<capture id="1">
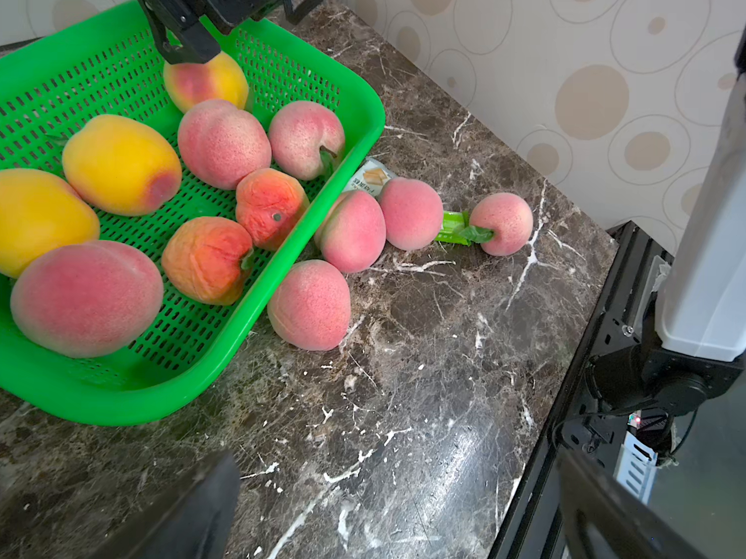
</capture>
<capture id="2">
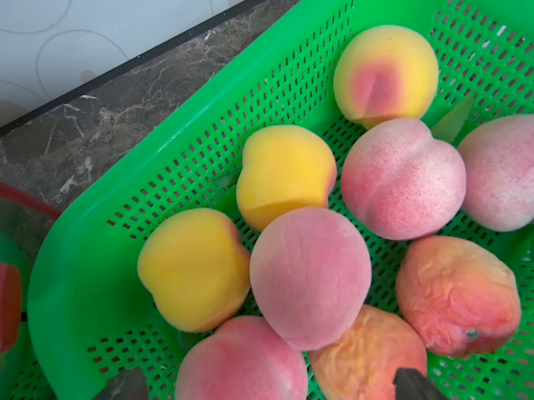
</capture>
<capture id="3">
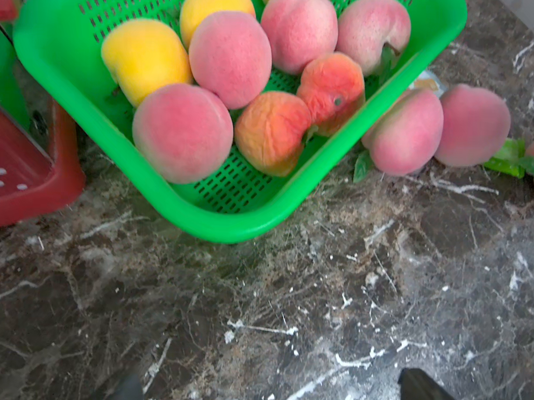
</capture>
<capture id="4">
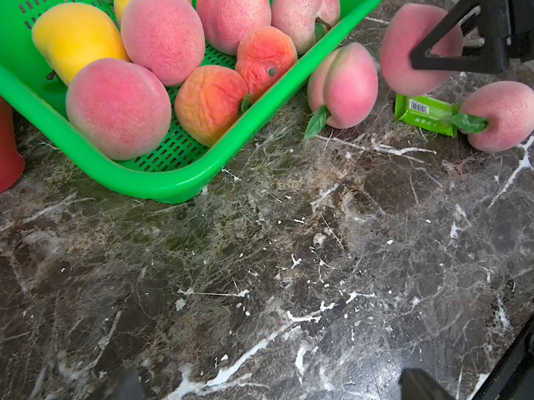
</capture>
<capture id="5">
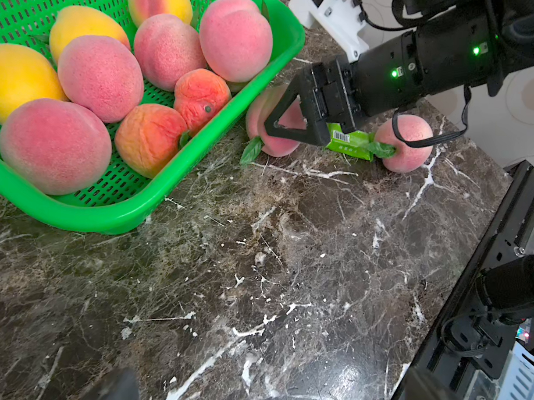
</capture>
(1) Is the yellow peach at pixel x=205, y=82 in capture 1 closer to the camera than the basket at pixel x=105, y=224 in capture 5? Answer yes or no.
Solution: no
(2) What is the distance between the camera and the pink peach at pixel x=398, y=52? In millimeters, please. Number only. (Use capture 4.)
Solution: 287
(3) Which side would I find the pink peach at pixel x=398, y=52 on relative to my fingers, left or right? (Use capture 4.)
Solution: right
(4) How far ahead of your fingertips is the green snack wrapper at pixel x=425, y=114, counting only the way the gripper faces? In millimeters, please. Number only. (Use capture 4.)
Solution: 319
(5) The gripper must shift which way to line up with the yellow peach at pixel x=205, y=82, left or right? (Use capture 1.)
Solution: left
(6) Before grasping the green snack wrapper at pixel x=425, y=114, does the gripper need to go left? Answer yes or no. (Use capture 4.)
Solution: no
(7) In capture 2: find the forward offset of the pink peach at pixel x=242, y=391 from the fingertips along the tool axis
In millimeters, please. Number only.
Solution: 38
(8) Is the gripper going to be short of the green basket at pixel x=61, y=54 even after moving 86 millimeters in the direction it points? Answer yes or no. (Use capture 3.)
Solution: yes
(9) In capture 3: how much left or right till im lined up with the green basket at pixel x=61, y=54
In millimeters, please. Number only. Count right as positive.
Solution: -171
